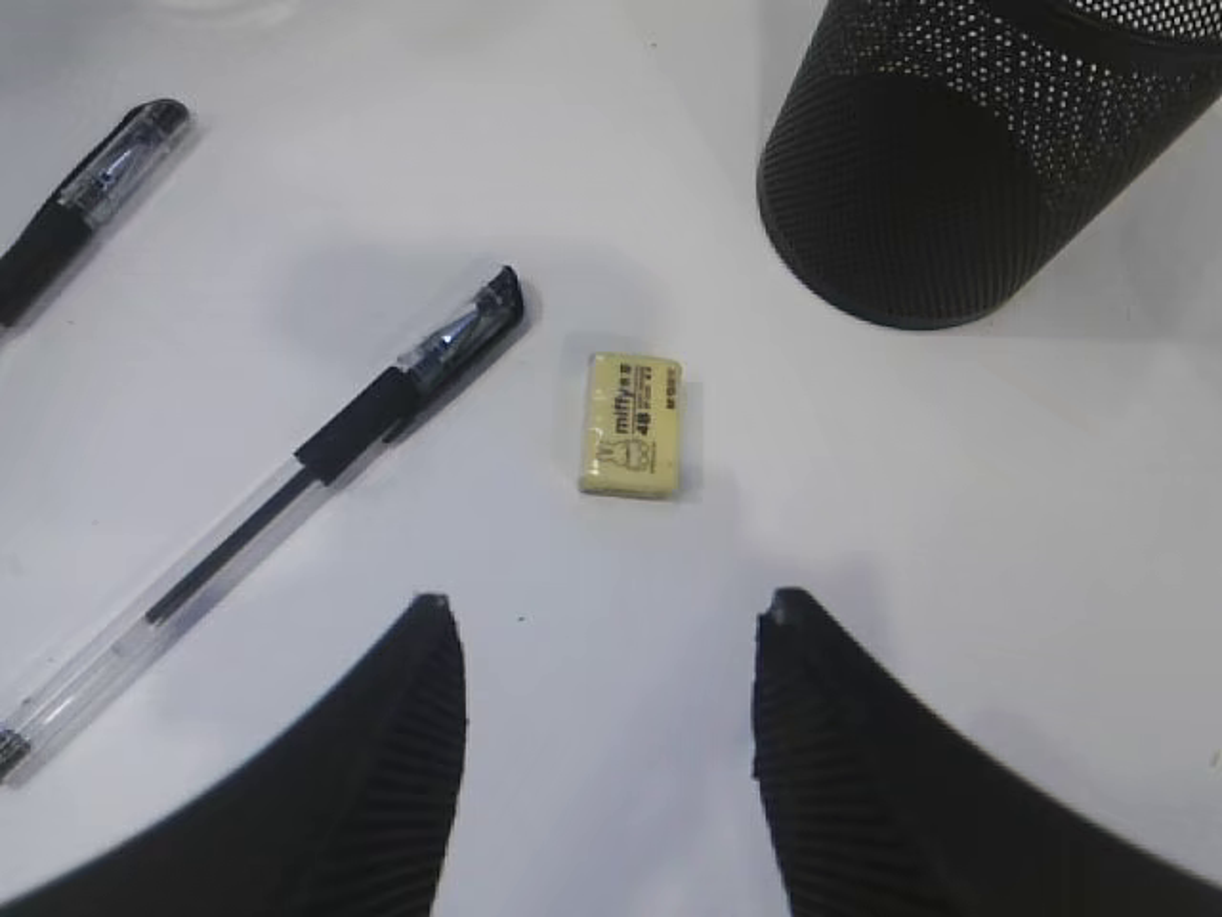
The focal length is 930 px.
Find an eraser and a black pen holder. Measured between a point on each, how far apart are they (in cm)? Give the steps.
Eraser: at (634, 426), depth ≈ 21.4 cm
Black pen holder: at (955, 155), depth ≈ 18.8 cm
Gap across the image ≈ 8.4 cm
Depth gap = 21.4 - 18.8 = 2.6 cm
Distance = √(gap across the image² + depth gap²) = √(8.4² + 2.6²) = 8.8 cm
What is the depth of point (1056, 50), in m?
0.159
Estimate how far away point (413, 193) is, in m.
0.245
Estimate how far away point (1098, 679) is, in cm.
21.7
